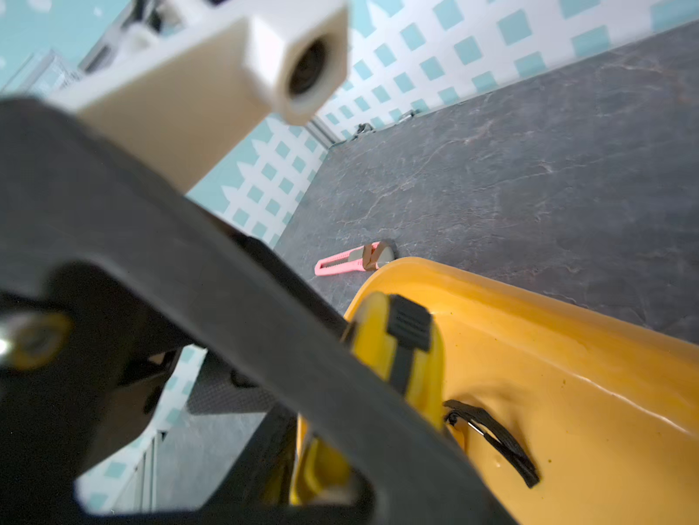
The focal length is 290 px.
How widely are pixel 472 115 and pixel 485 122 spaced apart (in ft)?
0.110

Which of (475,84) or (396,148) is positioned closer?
(475,84)

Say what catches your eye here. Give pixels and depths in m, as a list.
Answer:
- pink knife (347, 264): 0.395 m

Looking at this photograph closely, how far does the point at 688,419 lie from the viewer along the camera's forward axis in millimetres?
140

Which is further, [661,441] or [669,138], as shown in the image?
[669,138]

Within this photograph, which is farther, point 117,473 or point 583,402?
point 117,473

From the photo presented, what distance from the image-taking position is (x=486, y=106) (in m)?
0.364

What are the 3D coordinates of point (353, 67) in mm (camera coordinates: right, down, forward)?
(6, -323, 513)

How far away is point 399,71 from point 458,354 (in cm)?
42.3

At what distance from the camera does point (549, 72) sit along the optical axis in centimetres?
31.4

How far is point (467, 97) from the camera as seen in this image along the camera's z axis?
0.437 m

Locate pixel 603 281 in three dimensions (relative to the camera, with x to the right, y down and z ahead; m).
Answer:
(0.164, 0.011, 0.190)

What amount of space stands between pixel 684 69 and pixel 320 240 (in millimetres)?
441

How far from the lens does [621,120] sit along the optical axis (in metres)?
0.231

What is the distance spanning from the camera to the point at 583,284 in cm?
19.8

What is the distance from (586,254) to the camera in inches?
8.06

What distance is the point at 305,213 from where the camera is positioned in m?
0.641

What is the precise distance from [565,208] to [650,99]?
9.9 centimetres
